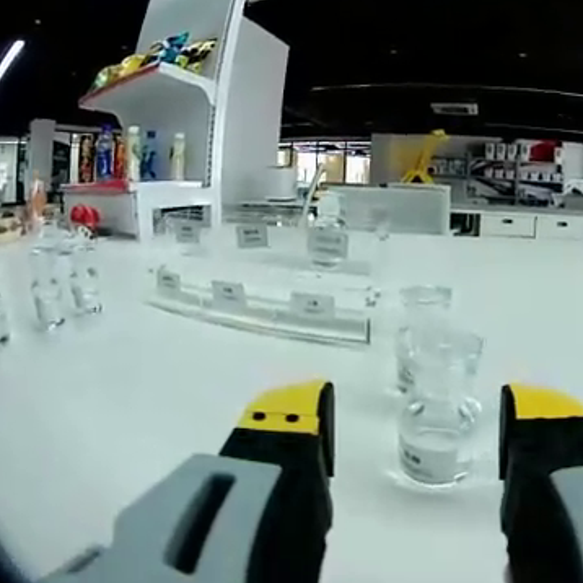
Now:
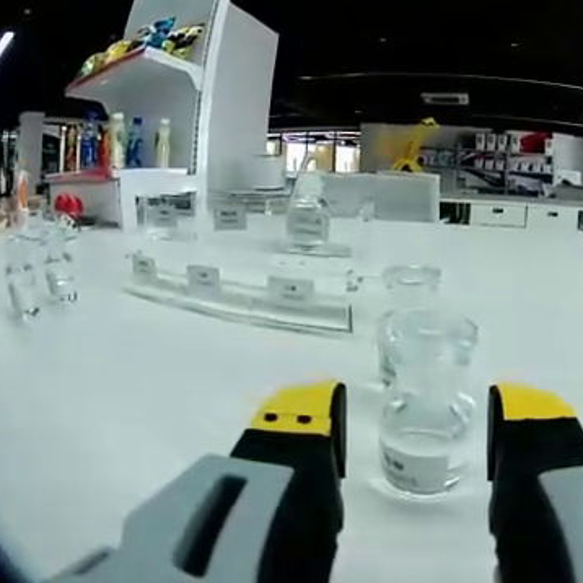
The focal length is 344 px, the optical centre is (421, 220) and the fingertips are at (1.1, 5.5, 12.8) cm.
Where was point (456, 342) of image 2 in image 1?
[464, 354]
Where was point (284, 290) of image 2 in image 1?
[306, 305]
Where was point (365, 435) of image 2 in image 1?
[385, 434]
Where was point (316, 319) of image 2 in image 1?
[337, 332]
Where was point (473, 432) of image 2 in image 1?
[479, 431]
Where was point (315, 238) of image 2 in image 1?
[334, 256]
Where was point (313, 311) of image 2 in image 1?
[334, 324]
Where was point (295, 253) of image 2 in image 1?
[316, 270]
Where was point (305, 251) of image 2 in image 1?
[325, 268]
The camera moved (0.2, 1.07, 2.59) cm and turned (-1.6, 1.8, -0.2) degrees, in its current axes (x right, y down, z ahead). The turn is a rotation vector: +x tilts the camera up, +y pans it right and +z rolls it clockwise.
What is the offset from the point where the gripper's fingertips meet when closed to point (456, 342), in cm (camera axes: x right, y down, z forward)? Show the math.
In image 1: (464, 354)
Lens distortion: small
Corrected for the turn = (464, 354) rotated by (1.6, -1.8, 0.2) degrees = (452, 343)
Shift in x = 452 - 456 = -4 px, too small to triangulate
Estimated depth: about 12.8 cm
Right of the camera: about 1.4 cm
Down from the camera: about 4.8 cm
Offset = (right, down, depth) - fingertips = (1.4, 4.8, 12.8) - (1.1, 5.5, 12.8) = (0.3, -0.7, 0.0) cm
Between the fingers? yes
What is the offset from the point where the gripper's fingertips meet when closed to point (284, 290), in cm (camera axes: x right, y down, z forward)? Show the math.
In image 1: (306, 305)
Lens distortion: too large to triangulate
Estimated depth: about 31.4 cm
Right of the camera: about -13.5 cm
Down from the camera: about 6.9 cm
Offset = (right, down, depth) - fingertips = (-13.5, 6.9, 31.4) - (1.1, 5.5, 12.8) = (-14.6, 1.4, 18.6) cm
Between the fingers? no
